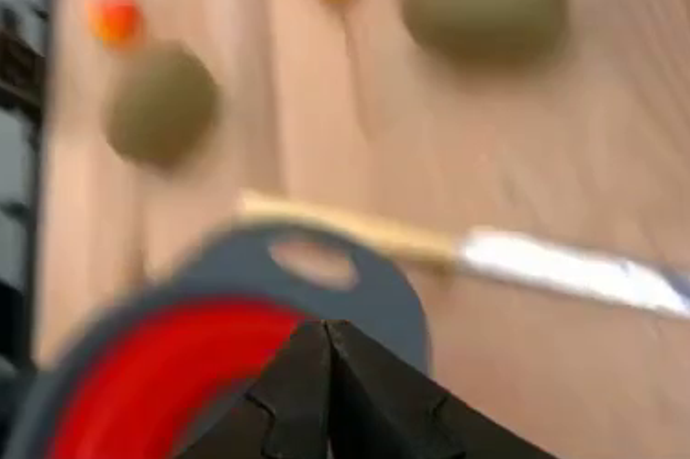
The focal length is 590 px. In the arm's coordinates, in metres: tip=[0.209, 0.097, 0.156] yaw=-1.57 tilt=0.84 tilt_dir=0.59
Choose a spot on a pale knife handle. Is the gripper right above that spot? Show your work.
Pale knife handle: at (404, 241)
Where the gripper would land: (497, 391)
Error right in the picture: about -0.032 m
Error up in the picture: about 0.066 m
Picture right, in the arm's axes = (cos(yaw), sin(yaw)) = (cos(-1.57), sin(-1.57)) = (0.001, -1.000)
Picture up, in the arm's axes = (-sin(yaw), cos(yaw)) = (1.000, 0.001)
Move = error right * picture right + error up * picture up = -0.032 * (0.001, -1.000) + 0.066 * (1.000, 0.001) = (0.066, 0.032) m
New position = tip + move = (0.209, 0.097) + (0.066, 0.032) = (0.275, 0.129) m
Distance to move = sqrt(0.066^2 + 0.032^2) = 0.073 m
Lined up (within 0.02 m)? 0.073 >= 0.02, so no
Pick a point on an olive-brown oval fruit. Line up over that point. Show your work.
Olive-brown oval fruit: at (483, 2)
Where the gripper would land: (497, 391)
Error right in the picture: about 0.019 m (measured parallel to the ground, though from here the point appears left of the landing spot)
Error up in the picture: about 0.151 m
Picture right, in the arm's axes = (cos(yaw), sin(yaw)) = (cos(-1.57), sin(-1.57)) = (0.001, -1.000)
Picture up, in the arm's axes = (-sin(yaw), cos(yaw)) = (1.000, 0.001)
Move = error right * picture right + error up * picture up = 0.019 * (0.001, -1.000) + 0.151 * (1.000, 0.001) = (0.151, -0.019) m
New position = tip + move = (0.209, 0.097) + (0.151, -0.019) = (0.360, 0.078) m
Distance to move = sqrt(0.151^2 + (-0.019)^2) = 0.152 m
Lined up to begin with (within 0.02 m)? 0.152 >= 0.02, so no
